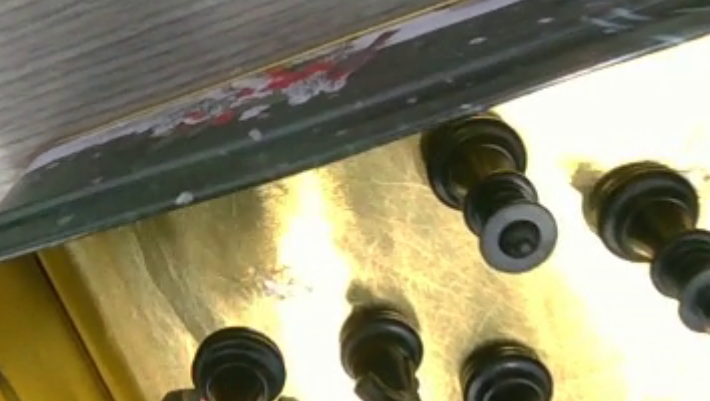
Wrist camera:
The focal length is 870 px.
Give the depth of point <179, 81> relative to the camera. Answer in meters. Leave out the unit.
0.169

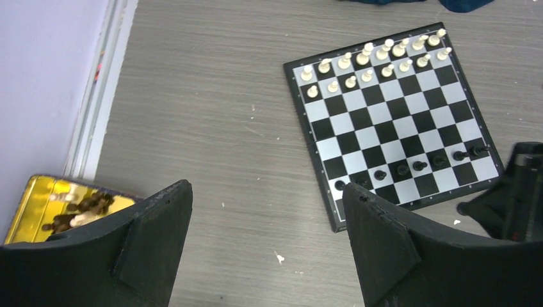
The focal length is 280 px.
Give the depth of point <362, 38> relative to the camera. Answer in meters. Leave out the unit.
0.480

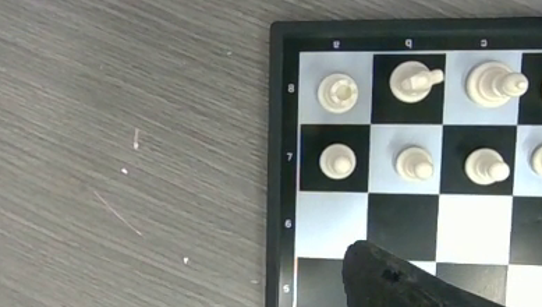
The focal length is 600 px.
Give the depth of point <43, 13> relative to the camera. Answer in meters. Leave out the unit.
0.296

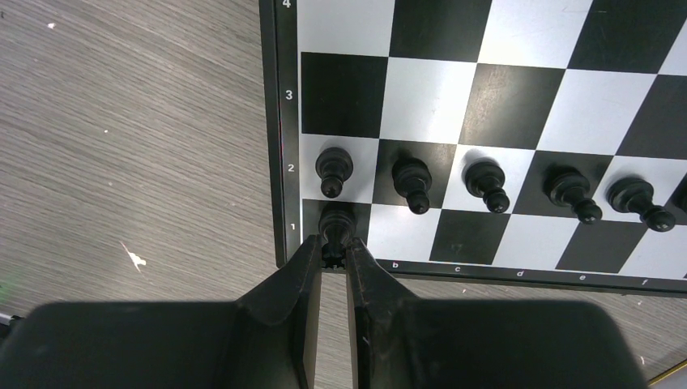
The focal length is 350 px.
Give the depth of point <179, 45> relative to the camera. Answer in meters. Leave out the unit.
0.142

